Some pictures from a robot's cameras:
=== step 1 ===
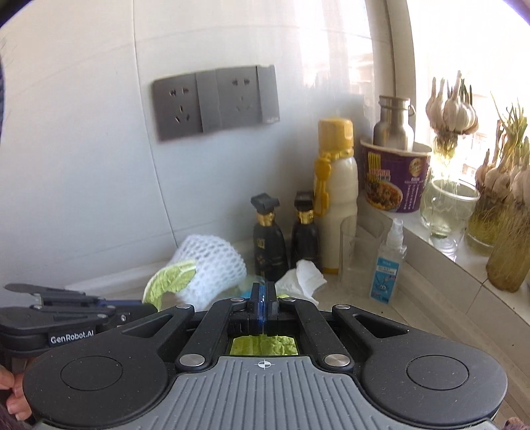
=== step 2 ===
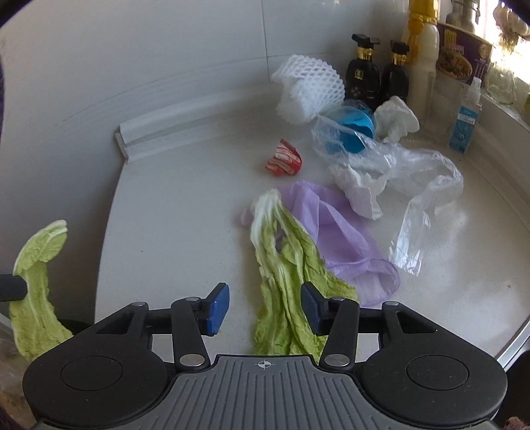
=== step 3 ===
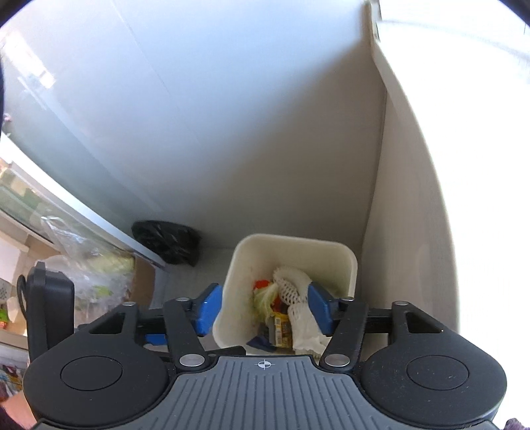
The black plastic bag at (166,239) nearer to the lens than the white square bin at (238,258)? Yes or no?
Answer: No.
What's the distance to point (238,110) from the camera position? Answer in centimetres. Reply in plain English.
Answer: Estimated at 36.6 centimeters.
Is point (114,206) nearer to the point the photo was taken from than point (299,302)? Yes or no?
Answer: No.
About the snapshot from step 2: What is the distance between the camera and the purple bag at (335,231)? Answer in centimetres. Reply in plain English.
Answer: The depth is 22.2 centimeters.
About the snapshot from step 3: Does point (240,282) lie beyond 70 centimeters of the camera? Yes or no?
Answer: No.
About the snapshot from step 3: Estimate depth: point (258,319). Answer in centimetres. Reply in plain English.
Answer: Roughly 46.5 centimeters.
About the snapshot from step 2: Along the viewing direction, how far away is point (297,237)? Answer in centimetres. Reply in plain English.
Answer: I'd say 21.9 centimeters.
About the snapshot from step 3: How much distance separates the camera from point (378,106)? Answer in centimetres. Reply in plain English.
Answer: 31.2 centimeters, roughly.
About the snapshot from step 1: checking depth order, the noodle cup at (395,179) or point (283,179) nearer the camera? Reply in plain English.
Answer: Closer: the noodle cup at (395,179)
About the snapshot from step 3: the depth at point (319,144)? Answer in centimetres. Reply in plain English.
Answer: 40.6 centimeters or so.
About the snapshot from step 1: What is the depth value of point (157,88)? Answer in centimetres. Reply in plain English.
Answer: 27.6 centimeters.
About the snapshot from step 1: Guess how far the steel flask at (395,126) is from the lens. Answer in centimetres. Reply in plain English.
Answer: 33.6 centimeters.
